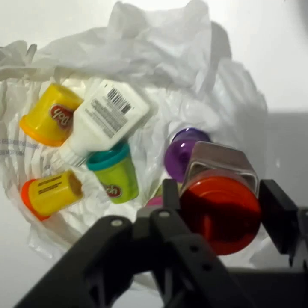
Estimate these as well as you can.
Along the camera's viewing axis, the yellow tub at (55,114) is 33.4 cm out.
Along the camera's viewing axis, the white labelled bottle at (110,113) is 32.3 cm out.
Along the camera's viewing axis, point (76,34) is 32.8 cm out.
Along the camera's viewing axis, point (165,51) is 31.0 cm out.
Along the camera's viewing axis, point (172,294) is 10.1 cm out.
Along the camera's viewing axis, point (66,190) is 36.1 cm out.
